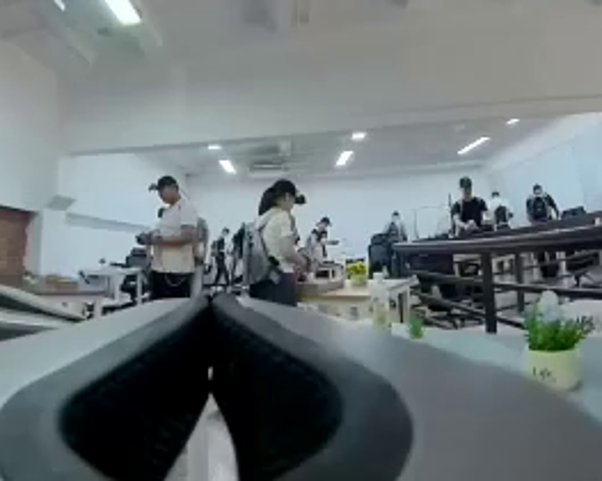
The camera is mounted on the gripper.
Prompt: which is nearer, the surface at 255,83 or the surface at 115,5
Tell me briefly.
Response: Closer: the surface at 115,5

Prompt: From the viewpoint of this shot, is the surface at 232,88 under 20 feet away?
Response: yes

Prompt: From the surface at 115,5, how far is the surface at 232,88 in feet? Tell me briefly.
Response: 5.0 feet

